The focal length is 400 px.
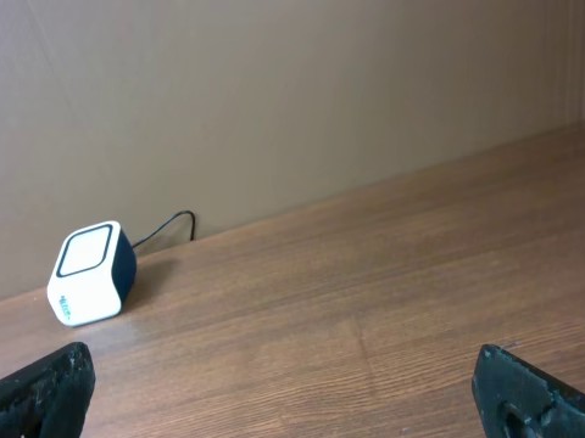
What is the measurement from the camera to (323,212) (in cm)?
59.7

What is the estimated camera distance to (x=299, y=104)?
1.891 feet

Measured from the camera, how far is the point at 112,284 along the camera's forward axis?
48.7cm

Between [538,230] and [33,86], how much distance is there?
0.652 metres

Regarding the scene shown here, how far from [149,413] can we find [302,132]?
0.418 m

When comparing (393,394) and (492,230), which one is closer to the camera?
(393,394)

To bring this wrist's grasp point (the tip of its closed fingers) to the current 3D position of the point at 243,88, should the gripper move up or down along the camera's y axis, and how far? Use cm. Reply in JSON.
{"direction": "up", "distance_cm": 22.1}

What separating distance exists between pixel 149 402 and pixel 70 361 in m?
0.311

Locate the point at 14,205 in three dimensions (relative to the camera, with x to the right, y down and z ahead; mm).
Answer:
(-432, -22, 598)

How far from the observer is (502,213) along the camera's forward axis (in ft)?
1.523

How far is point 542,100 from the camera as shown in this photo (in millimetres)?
611

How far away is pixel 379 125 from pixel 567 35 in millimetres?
294

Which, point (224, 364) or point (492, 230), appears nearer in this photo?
point (224, 364)

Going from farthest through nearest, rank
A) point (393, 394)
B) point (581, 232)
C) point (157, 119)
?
point (157, 119), point (581, 232), point (393, 394)

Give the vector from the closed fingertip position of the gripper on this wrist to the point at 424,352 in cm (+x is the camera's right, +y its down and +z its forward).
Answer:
(10.8, 7.3, 22.4)

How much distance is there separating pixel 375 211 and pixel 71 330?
17.06 inches

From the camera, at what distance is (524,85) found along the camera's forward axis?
1.966 feet

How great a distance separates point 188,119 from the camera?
570 mm

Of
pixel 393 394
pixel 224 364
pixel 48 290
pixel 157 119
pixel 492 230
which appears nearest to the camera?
pixel 393 394

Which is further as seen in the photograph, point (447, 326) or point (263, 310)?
point (263, 310)

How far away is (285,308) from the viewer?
0.418 m

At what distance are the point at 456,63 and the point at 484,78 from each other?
0.051m

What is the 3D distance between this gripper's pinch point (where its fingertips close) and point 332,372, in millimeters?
251

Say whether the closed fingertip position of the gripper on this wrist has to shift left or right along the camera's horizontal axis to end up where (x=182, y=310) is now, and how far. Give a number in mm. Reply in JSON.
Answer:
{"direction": "left", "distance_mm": 130}

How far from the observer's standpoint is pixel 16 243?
62.6cm

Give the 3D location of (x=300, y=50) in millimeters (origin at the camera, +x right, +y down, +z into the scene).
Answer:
(11, -233, 545)

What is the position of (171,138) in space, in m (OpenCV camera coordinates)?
(-0.179, -0.120, 0.579)
